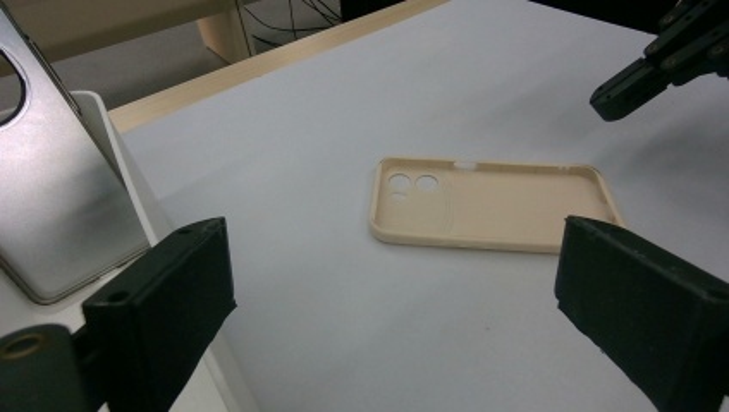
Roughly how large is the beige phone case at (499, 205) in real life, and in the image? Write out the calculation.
Physical span ≈ 17.4 cm
Opposite edges: (372, 201), (616, 210)
Span in pixels = √((616 - 372)² + (210 - 201)²) = 244 px
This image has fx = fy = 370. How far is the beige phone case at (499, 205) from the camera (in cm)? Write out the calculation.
Distance from the camera = focal length · physical span / span in pixels = 370 · 17.4 / 244 = 26.4 cm
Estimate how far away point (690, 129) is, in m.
0.328
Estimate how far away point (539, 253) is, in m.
0.246
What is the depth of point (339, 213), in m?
0.277
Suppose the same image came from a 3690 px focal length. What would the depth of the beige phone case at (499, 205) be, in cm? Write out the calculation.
Distance from the camera = focal length · physical span / span in pixels = 3690 · 17.4 / 244 = 263.1 cm
